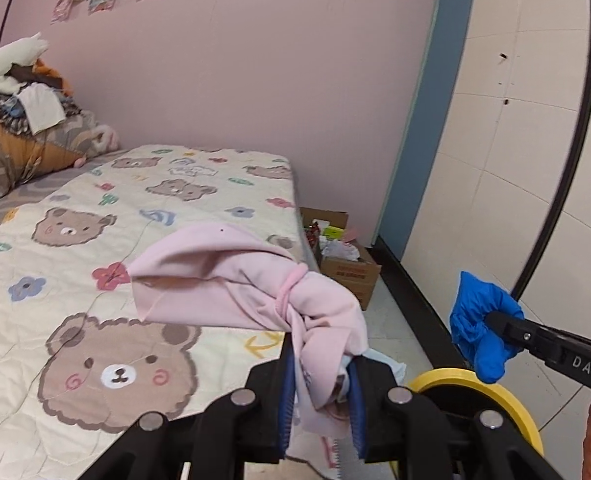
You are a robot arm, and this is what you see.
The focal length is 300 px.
Q1. In terms of distance to the camera, which is greater: the knotted pink cloth seen at column 240, row 280 or the point at column 230, row 346?
A1. The point at column 230, row 346

Q2. In terms of distance to the camera, which is greater: the bear-print quilt seen at column 88, row 276 or the point at column 349, row 478?
A2. The bear-print quilt seen at column 88, row 276

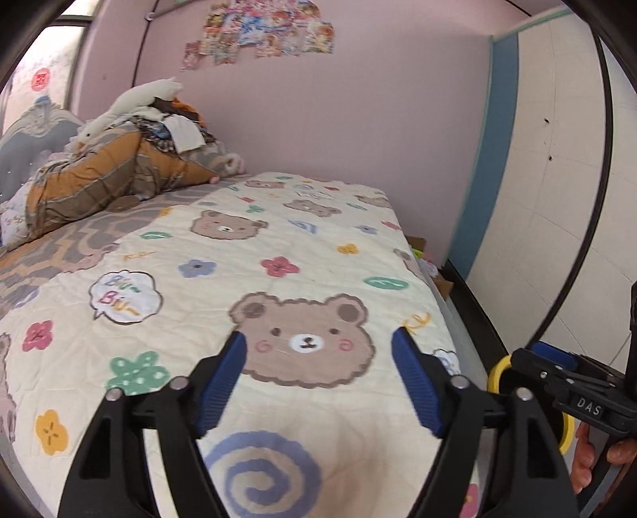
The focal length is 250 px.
Q3. In terms of distance to the camera, which is greater: the bear-print quilt seen at column 279, row 247 or the point at column 498, row 254?
A3. The point at column 498, row 254

Q4. In terms of distance to the camera, which is greater: the point at column 413, row 302 or the point at column 421, row 280?
A4. The point at column 421, row 280

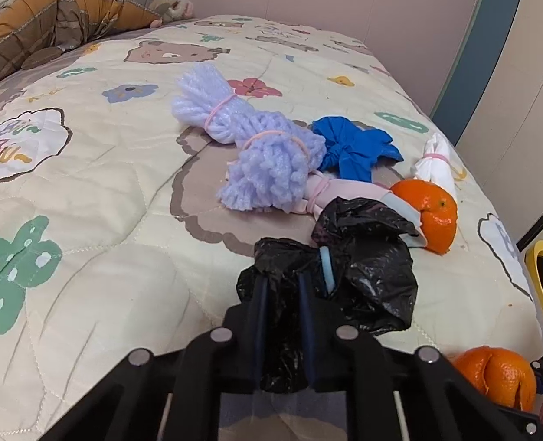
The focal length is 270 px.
Q5. In terms of distance to the camera, which is greater: the pink cloth seen at column 345, row 189 or the black plastic bag seen at column 350, row 265?
A5. The pink cloth

Q6. In terms of distance to the camera, which is greater: the point at column 135, row 40 or the point at column 486, row 361?
A6. The point at column 135, row 40

